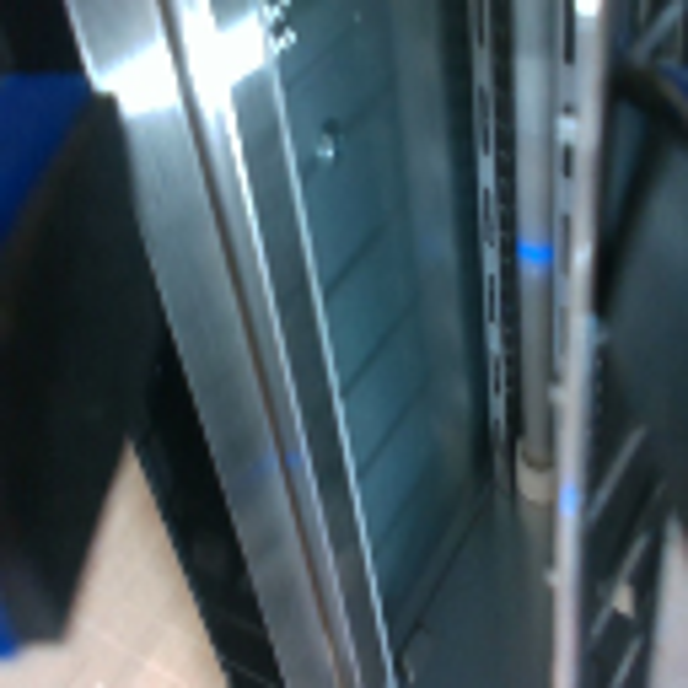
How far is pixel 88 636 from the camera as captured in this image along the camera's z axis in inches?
5.72

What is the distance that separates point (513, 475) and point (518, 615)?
1.47 inches

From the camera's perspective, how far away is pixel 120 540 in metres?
0.144

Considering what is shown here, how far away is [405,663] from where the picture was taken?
0.212 m

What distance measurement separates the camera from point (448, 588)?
22.4cm

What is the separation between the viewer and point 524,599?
0.218m

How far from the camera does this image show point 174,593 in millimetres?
160

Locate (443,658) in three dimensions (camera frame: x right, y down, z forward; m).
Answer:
(0.031, 0.075, 0.212)

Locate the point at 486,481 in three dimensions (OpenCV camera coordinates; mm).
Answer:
(51, 38, 240)

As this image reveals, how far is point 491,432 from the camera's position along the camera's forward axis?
0.231 metres

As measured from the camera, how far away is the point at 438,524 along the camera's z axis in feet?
0.733

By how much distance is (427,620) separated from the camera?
0.719 ft

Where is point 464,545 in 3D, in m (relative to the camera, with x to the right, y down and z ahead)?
(0.042, 0.053, 0.231)
